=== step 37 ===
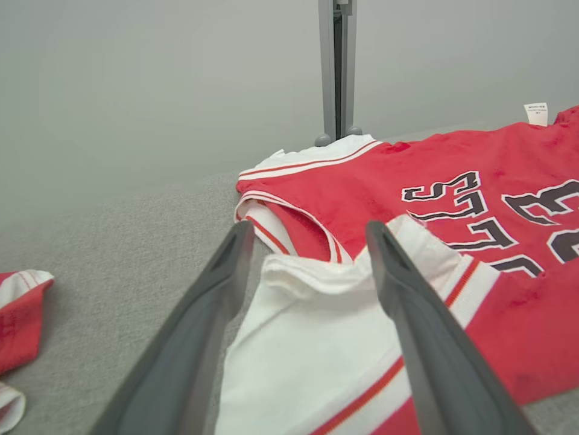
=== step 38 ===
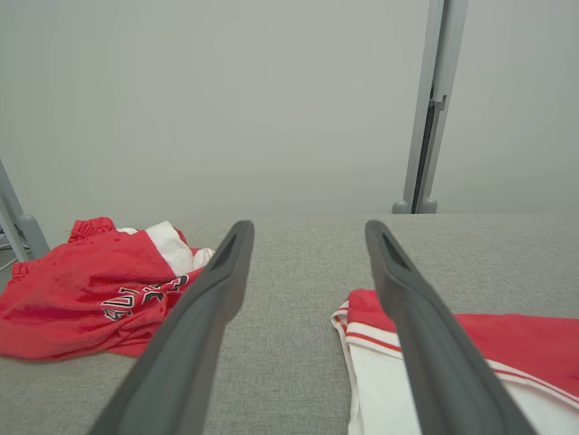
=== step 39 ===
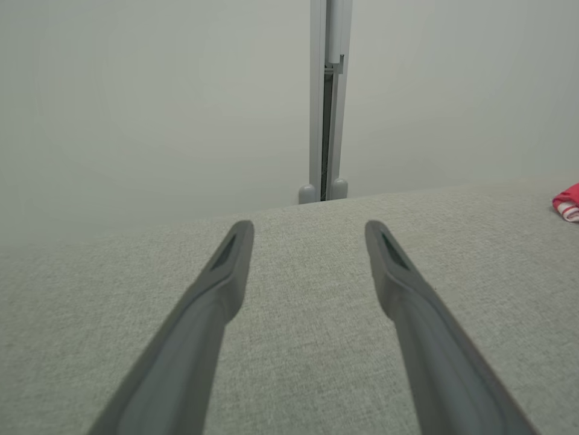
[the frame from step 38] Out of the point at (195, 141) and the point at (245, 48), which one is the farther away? The point at (195, 141)
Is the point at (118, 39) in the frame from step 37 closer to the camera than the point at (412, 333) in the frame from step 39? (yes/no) No
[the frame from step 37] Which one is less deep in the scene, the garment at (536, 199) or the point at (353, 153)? The garment at (536, 199)
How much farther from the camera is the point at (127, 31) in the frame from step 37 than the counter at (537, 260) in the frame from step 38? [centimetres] 19.7 centimetres
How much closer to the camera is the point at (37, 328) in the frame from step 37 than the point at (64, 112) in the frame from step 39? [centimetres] 33.9 centimetres
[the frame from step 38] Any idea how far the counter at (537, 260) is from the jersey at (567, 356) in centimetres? Roughly 15.7 centimetres
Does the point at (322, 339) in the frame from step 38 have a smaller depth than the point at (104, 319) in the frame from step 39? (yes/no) No
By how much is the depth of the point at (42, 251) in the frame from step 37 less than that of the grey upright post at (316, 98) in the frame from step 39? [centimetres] 32.0 centimetres
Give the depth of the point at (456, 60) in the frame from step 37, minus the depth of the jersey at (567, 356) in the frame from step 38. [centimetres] 45.8 centimetres
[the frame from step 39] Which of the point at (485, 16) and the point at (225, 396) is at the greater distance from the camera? The point at (485, 16)
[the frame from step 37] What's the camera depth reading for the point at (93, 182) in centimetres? Roughly 62.6 centimetres
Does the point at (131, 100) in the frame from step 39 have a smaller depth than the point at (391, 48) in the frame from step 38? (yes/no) Yes
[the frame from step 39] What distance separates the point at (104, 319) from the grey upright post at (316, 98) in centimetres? Roughly 52.6 centimetres
